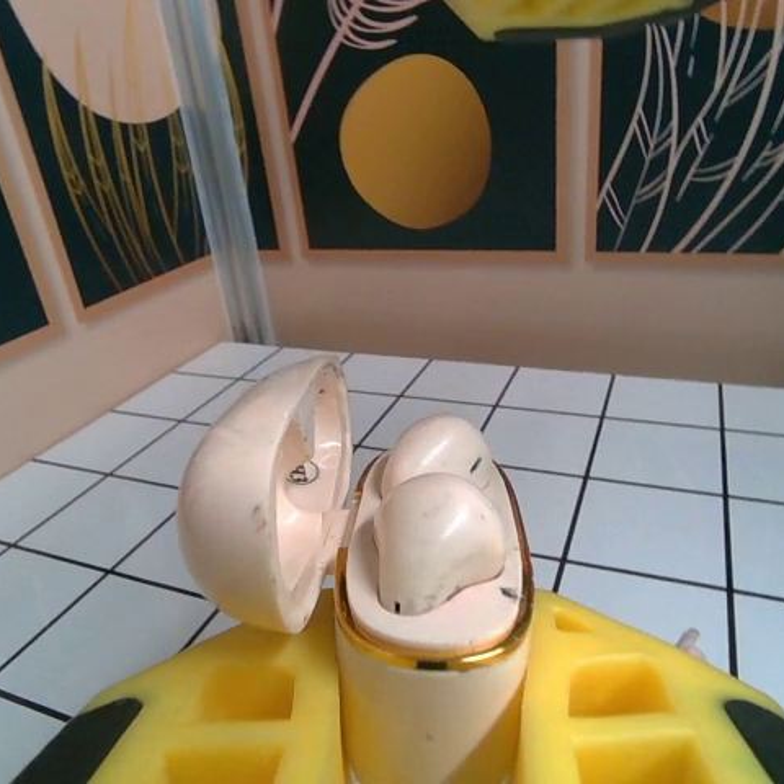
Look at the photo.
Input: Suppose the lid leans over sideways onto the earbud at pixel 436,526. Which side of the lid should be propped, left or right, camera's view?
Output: right
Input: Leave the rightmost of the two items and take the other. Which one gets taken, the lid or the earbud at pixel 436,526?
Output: the lid
